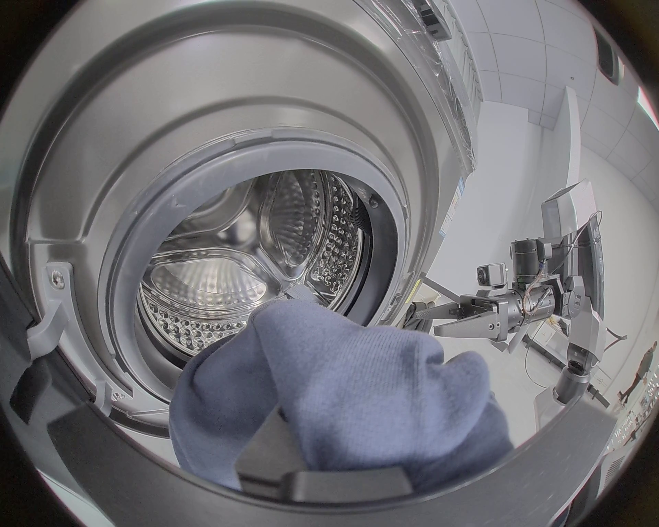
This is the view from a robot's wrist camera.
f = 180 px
camera range gap the spot at pixel <288, 226> over the spot at pixel <234, 157>: 15 inches
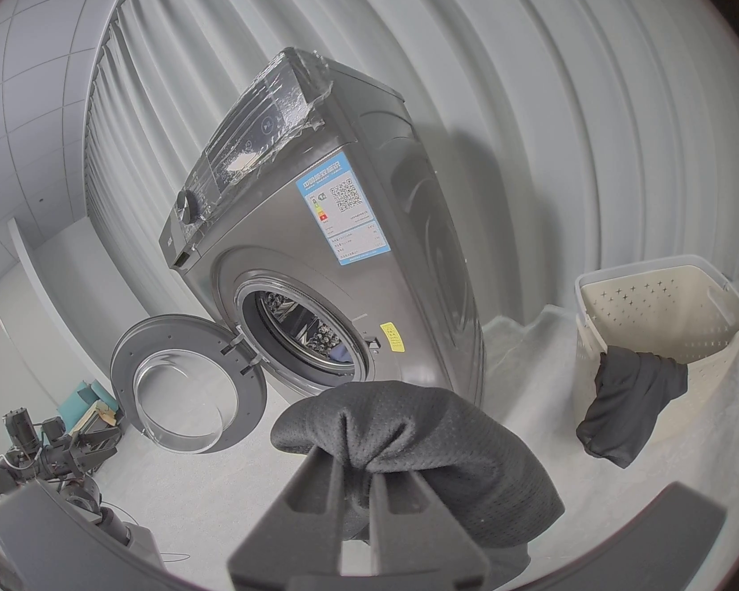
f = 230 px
camera range gap the spot at pixel <536, 224> over the spot at pixel <290, 260>: 12 inches
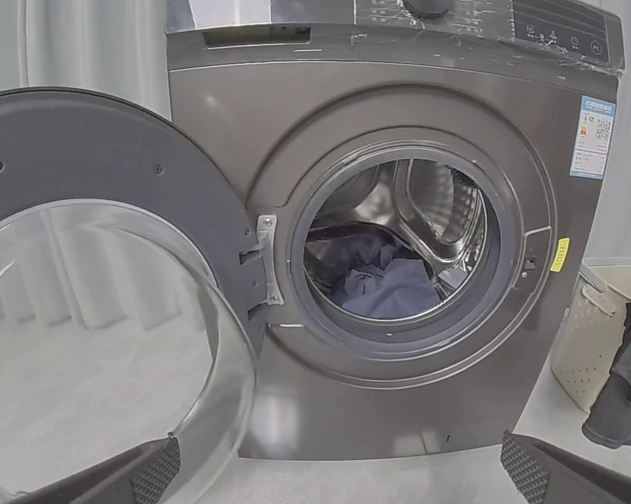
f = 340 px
camera range gap the spot at pixel <452, 270> over the spot at pixel <81, 137>: 21 inches
